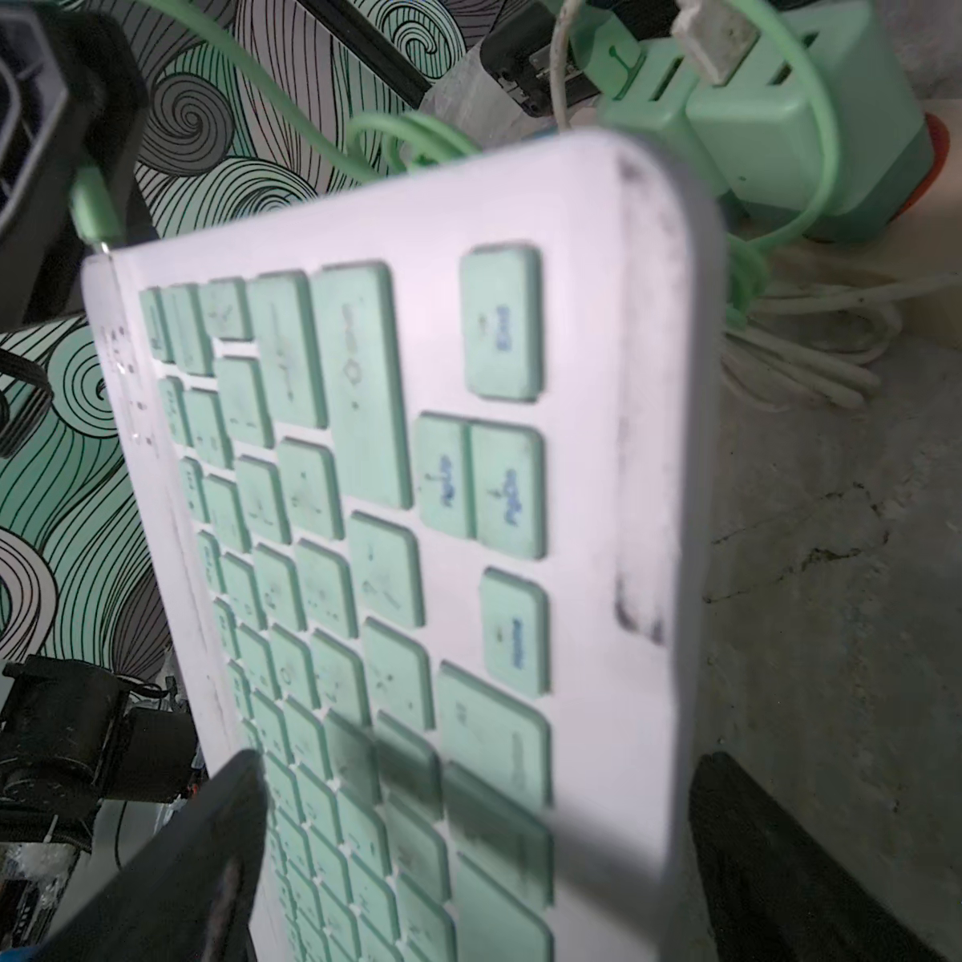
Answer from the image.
The left/right displacement of the keyboard near (438, 499) relative to the tool tip is 0.2 inches to the left.
